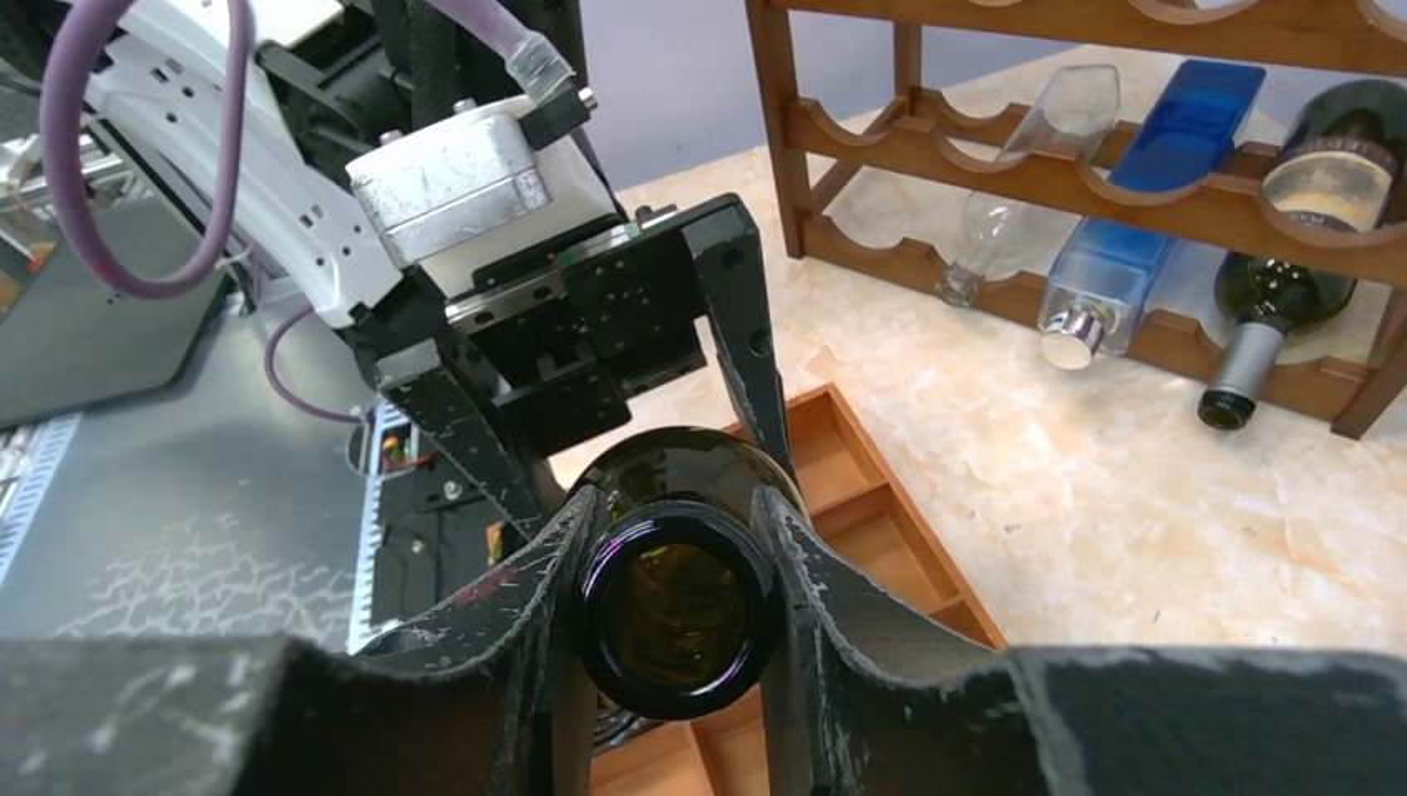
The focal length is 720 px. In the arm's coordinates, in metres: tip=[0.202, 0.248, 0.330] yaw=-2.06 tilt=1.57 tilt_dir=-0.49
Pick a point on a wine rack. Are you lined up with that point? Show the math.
Wine rack: at (1346, 37)
Going straight down, the gripper lands: below the image
Offset right in the image ≈ 0.281 m
Offset up in the image ≈ 0.244 m
Image right, in the arm's axes = (cos(yaw), sin(yaw)) = (cos(-2.06), sin(-2.06)) = (-0.470, -0.883)
Image up, in the arm's axes = (-sin(yaw), cos(yaw)) = (0.883, -0.470)
Move = offset right × image right + offset up × image up = 0.281 × (-0.470, -0.883) + 0.244 × (0.883, -0.470) = (0.083, -0.363) m
Target = tip + move = (0.202, 0.248) + (0.083, -0.363) = (0.285, -0.115) m
Length of the move = √(0.083² + (-0.363)²) = 0.372 m
Lined up (within 0.02 m)? 0.372 ≥ 0.02, so no
